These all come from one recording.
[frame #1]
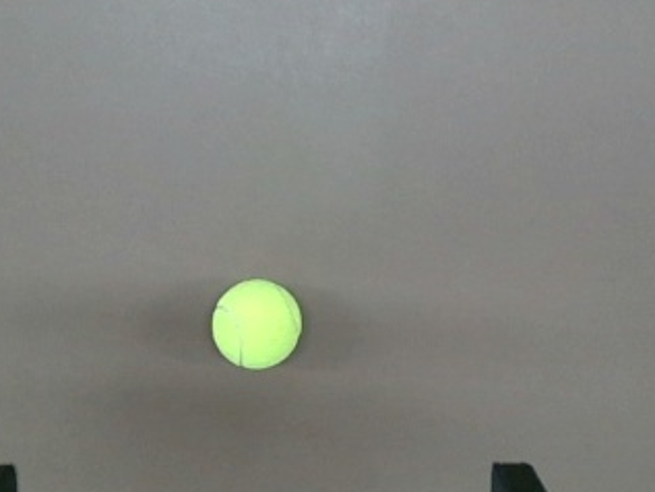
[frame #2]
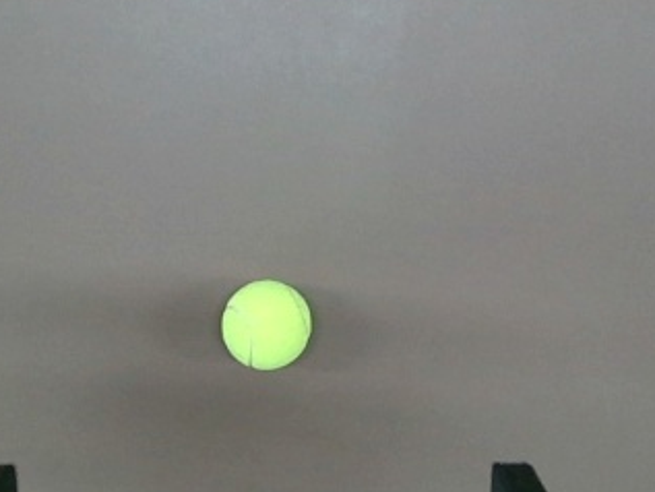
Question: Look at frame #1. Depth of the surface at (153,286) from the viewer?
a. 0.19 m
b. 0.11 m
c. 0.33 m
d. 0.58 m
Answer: d

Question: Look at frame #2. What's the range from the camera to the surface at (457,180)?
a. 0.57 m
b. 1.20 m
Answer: a

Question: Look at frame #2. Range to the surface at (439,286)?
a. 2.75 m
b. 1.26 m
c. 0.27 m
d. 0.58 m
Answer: d

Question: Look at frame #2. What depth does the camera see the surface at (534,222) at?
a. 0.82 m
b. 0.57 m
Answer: b

